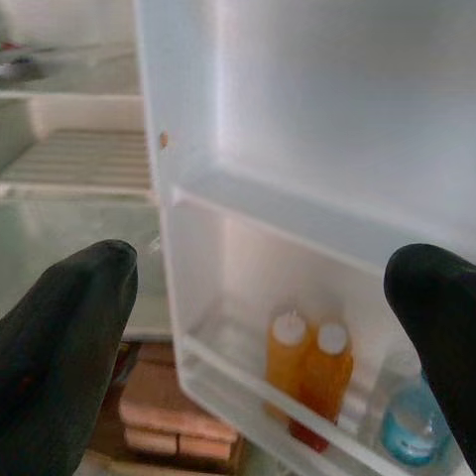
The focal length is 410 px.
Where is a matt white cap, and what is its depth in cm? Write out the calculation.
Location: (332, 334)
Opposite edges: (332, 323), (332, 354)
Apparent size = 354 - 323 = 31 px
True size ≈ 3.4 cm
Depth = focal length × true size / apparent size = 410 × 3.4 / 31 = 45.0 cm
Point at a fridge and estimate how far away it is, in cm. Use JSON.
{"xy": [325, 134], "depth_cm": 35.1}
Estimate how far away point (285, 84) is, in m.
0.351
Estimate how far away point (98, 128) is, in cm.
85.3
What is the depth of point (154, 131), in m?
0.363
